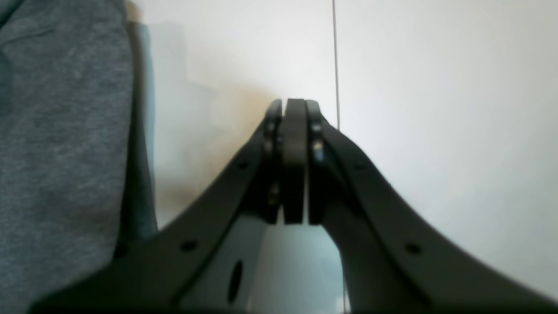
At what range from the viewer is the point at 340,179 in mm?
79

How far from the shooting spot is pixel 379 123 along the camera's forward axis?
18.2cm

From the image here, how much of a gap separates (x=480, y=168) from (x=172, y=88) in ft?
0.691

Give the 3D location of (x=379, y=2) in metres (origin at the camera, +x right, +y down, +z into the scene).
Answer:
(0.064, -0.099, 0.175)

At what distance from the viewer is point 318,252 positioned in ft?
0.635

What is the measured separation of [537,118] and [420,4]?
0.355ft

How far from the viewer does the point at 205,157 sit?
0.194m

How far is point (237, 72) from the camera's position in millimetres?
186

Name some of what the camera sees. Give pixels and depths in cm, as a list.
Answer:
- shirt [44, 139]: 17.2 cm

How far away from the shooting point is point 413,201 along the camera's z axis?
0.186 meters

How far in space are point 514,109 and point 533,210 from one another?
0.228ft

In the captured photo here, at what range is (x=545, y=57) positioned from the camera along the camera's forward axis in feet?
0.556

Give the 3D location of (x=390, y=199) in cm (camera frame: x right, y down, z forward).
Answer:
(2.7, 1.0, 6.8)

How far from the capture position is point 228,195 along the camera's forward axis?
73mm

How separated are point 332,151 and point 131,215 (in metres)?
0.148
